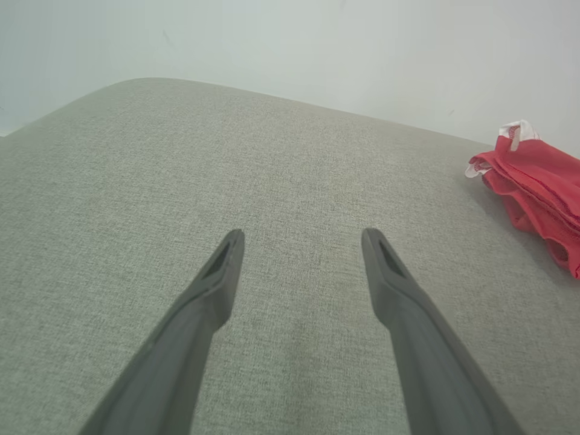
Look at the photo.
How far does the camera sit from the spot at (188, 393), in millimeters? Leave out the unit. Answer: 66
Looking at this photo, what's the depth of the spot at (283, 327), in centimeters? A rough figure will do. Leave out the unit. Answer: 17
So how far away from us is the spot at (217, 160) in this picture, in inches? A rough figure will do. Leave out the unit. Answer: 11
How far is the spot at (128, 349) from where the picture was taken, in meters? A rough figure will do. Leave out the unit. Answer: 0.15
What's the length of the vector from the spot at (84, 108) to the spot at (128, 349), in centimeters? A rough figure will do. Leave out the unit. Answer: 31
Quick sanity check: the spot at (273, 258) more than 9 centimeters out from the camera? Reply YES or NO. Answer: YES.
